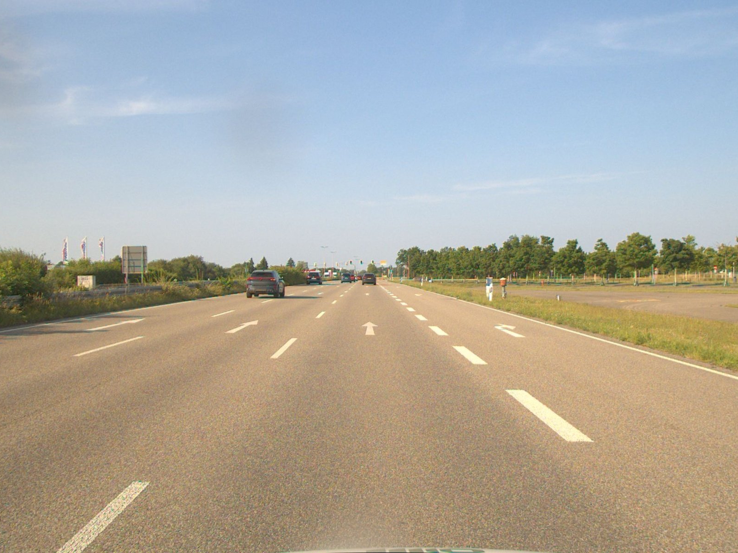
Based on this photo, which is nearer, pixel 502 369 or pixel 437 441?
pixel 437 441

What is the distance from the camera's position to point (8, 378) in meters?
10.6

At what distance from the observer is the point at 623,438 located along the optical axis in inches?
272

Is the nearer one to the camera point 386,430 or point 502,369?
point 386,430

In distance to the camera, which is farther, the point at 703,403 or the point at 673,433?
the point at 703,403

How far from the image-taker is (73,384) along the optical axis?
33.0ft

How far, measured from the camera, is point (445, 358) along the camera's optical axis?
1352cm

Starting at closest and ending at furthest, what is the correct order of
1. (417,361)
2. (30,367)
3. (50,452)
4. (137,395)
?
(50,452), (137,395), (30,367), (417,361)

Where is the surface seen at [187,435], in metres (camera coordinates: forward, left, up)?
(7.12, 1.72, -1.44)

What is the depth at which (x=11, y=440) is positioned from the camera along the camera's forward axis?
6801 millimetres

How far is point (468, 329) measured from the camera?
2036 cm

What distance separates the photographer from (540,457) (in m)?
6.17

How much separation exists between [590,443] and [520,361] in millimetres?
6358

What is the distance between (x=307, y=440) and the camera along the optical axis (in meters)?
6.81

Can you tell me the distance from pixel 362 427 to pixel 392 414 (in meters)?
0.74

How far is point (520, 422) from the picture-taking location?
7.73 m

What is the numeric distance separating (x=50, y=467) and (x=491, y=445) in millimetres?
3655

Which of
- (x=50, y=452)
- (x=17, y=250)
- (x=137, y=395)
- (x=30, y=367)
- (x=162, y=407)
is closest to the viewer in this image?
(x=50, y=452)

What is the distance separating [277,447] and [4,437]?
2514mm

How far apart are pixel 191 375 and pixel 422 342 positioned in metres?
6.79

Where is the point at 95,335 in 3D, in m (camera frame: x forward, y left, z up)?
(17.50, 6.37, -1.32)

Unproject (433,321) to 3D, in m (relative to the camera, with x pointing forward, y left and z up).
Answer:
(23.53, -2.04, -1.37)

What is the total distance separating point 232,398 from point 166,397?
0.80 metres
